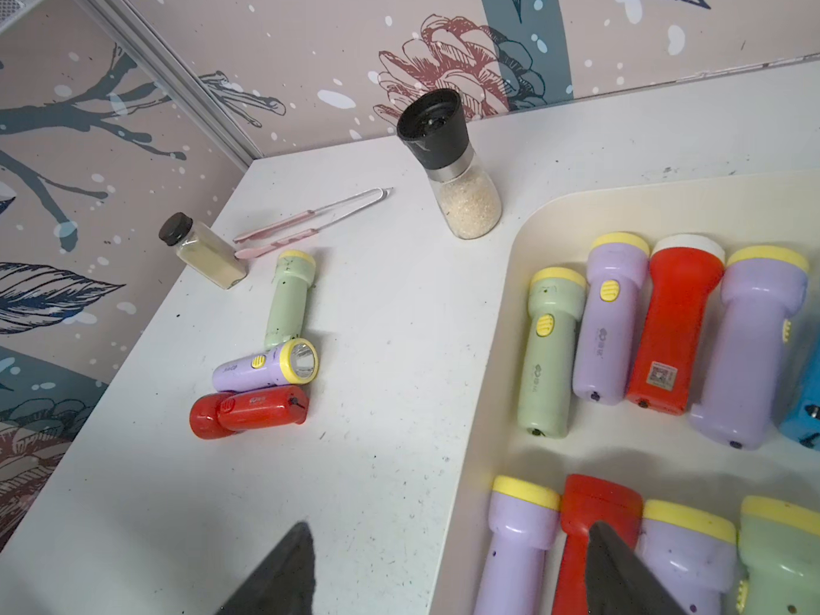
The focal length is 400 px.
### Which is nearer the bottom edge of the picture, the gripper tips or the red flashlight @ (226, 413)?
The gripper tips.

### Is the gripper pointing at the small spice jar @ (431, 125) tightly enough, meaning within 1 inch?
No.

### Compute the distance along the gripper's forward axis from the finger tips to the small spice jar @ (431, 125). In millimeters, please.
324 millimeters.

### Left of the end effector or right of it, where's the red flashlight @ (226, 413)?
Left.

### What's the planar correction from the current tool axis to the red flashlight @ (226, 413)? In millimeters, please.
230 millimeters left / 176 millimeters down.

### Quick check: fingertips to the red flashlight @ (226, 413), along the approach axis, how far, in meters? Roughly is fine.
0.26 meters.

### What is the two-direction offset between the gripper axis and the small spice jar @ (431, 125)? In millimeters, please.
20 millimeters left / 70 millimeters up.

